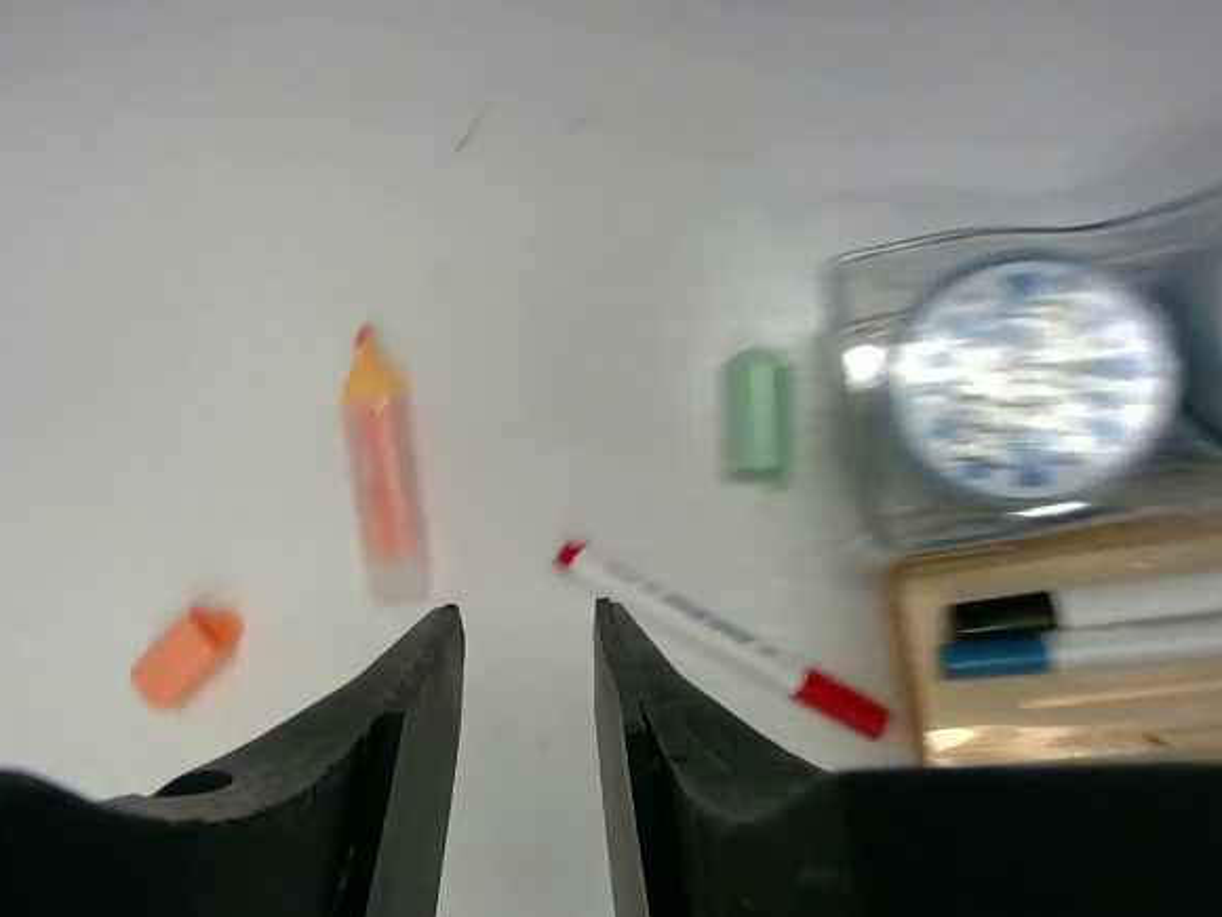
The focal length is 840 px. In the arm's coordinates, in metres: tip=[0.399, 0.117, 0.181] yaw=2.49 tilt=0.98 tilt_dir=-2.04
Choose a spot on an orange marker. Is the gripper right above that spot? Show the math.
Orange marker: at (376, 412)
Spot straight below the gripper: (654, 601)
Offset right in the image ≈ -0.099 m
Offset up in the image ≈ 0.070 m
Image right, in the arm's axes = (cos(yaw), sin(yaw)) = (cos(2.49), sin(2.49)) = (-0.795, 0.606)
Image up, in the arm's axes = (-sin(yaw), cos(yaw)) = (-0.606, -0.795)
Move = offset right * image right + offset up * image up = -0.099 * (-0.795, 0.606) + 0.070 * (-0.606, -0.795) = (0.036, -0.116) m
Target = tip + move = (0.399, 0.117) + (0.036, -0.116) = (0.435, 0.001) m
Length of the move = sqrt(0.036^2 + (-0.116)^2) = 0.121 m
Lined up (within 0.02 m)? 0.121 >= 0.02, so no
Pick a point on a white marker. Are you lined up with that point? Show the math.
White marker: at (647, 599)
Spot straight below the gripper: (654, 601)
Offset right in the image ≈ -0.003 m
Offset up in the image ≈ 0.000 m
Image right, in the arm's axes = (cos(yaw), sin(yaw)) = (cos(2.49), sin(2.49)) = (-0.795, 0.606)
Image up, in the arm's axes = (-sin(yaw), cos(yaw)) = (-0.606, -0.795)
Move = offset right * image right + offset up * image up = -0.003 * (-0.795, 0.606) + 0.000 * (-0.606, -0.795) = (0.002, -0.002) m
Target = tip + move = (0.399, 0.117) + (0.002, -0.002) = (0.401, 0.115) m
Length of the move = sqrt(0.002^2 + (-0.002)^2) = 0.003 m
Lined up (within 0.02 m)? 0.003 < 0.02, so yes
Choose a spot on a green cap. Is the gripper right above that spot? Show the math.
Green cap: at (759, 374)
Spot straight below the gripper: (654, 601)
Offset right in the image ≈ 0.039 m
Offset up in the image ≈ 0.073 m
Image right, in the arm's axes = (cos(yaw), sin(yaw)) = (cos(2.49), sin(2.49)) = (-0.795, 0.606)
Image up, in the arm's axes = (-sin(yaw), cos(yaw)) = (-0.606, -0.795)
Move = offset right * image right + offset up * image up = 0.039 * (-0.795, 0.606) + 0.073 * (-0.606, -0.795) = (-0.075, -0.034) m
Target = tip + move = (0.399, 0.117) + (-0.075, -0.034) = (0.324, 0.083) m
Length of the move = sqrt((-0.075)^2 + (-0.034)^2) = 0.082 m
Lined up (within 0.02 m)? 0.082 >= 0.02, so no
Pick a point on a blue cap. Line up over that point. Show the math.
Blue cap: at (1003, 654)
Spot straight below the gripper: (654, 601)
Offset right in the image ≈ 0.109 m
Offset up in the image ≈ -0.018 m
Image right, in the arm's axes = (cos(yaw), sin(yaw)) = (cos(2.49), sin(2.49)) = (-0.795, 0.606)
Image up, in the arm's axes = (-sin(yaw), cos(yaw)) = (-0.606, -0.795)
Move = offset right * image right + offset up * image up = 0.109 * (-0.795, 0.606) + (-0.018) * (-0.606, -0.795) = (-0.076, 0.080) m
Target = tip + move = (0.399, 0.117) + (-0.076, 0.080) = (0.323, 0.197) m
Length of the move = sqrt((-0.076)^2 + 0.080^2) = 0.110 m
Lined up to begin with (within 0.02 m)? 0.110 >= 0.02, so no
